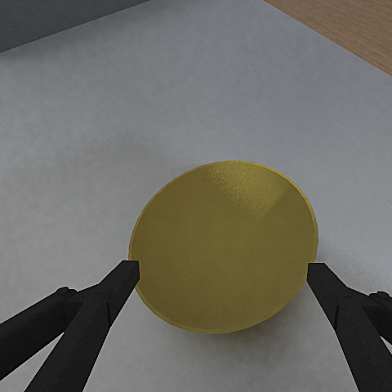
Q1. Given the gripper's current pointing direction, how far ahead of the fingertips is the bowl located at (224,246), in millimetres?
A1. 129

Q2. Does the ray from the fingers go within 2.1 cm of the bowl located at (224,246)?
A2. no

